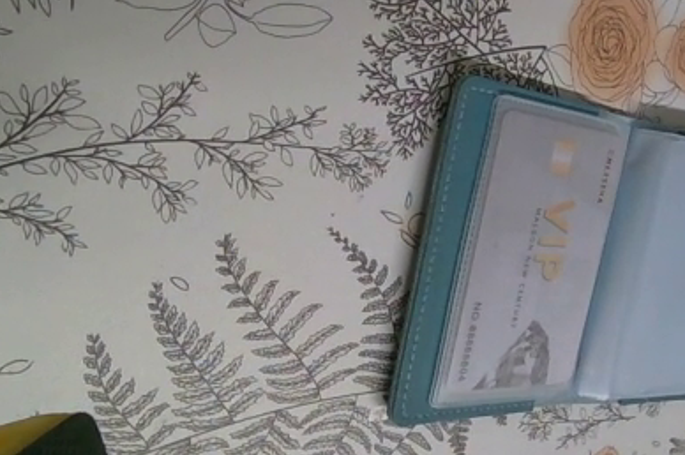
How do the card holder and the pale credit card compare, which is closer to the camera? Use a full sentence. In this photo, of the card holder and the pale credit card, the one closer to the camera is the pale credit card.
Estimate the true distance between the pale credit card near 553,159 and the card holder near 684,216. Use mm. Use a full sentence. The real-world distance between the pale credit card near 553,159 and the card holder near 684,216 is approximately 65 mm.
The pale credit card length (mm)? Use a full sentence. The longest measurement of the pale credit card is around 93 mm.
